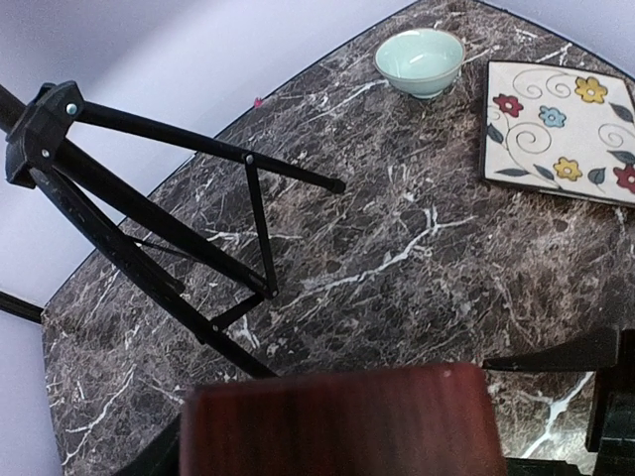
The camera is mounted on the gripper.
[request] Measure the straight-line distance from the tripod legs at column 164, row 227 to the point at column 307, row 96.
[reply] 0.368 metres
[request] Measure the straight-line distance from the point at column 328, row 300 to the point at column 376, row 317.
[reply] 0.055 metres
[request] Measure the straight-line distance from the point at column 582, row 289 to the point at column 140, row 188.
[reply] 0.672 metres
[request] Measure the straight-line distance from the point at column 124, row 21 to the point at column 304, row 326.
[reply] 0.480 metres
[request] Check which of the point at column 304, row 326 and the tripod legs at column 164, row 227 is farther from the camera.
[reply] the point at column 304, row 326
